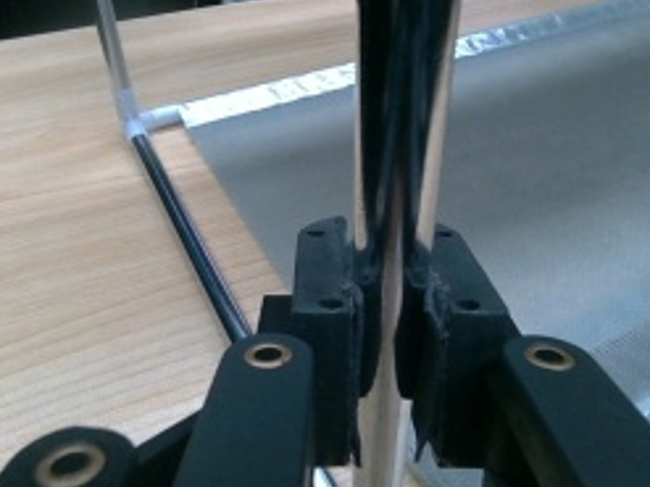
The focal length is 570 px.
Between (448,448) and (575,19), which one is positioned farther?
(575,19)

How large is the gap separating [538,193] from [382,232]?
0.657 feet

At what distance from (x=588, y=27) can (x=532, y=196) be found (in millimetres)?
232

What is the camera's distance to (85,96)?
36.0 centimetres

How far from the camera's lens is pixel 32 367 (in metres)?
0.197

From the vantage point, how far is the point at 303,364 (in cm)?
6.9

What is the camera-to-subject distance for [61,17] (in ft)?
4.987

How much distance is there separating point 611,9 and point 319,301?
1.537ft

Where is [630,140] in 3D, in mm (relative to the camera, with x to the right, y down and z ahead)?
(157, -53, 294)

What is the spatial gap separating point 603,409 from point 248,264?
182mm

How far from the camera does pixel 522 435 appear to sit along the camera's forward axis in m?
0.066

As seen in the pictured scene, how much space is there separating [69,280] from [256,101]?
0.539ft

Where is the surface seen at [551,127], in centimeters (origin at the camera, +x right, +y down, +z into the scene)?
(12.1, -6.2, 30.5)

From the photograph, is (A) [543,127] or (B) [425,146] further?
(A) [543,127]

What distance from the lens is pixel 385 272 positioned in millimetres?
85

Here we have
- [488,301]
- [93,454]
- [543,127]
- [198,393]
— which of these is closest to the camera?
[93,454]

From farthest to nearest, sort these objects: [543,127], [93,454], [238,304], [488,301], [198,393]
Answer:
[543,127] > [238,304] > [198,393] > [488,301] > [93,454]

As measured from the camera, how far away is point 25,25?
5.238 feet

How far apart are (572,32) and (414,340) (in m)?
0.400

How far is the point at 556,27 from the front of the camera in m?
0.417

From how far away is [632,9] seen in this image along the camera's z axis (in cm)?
44.4

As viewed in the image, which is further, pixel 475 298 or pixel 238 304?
pixel 238 304

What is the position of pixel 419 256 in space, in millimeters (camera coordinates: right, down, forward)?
(14, 2, 85)
